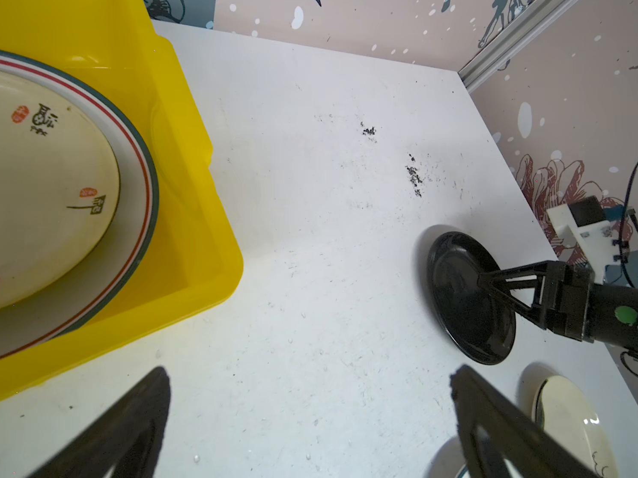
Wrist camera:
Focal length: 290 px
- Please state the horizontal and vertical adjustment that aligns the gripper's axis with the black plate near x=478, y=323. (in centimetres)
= right: 22 / down: 19
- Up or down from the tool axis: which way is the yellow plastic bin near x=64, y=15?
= up
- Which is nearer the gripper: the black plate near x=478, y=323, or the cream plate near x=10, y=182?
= cream plate
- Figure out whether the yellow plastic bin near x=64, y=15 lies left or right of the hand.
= left
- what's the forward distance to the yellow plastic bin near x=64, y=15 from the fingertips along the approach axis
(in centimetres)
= 19
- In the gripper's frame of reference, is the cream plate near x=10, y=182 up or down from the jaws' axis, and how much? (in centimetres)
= up: 2
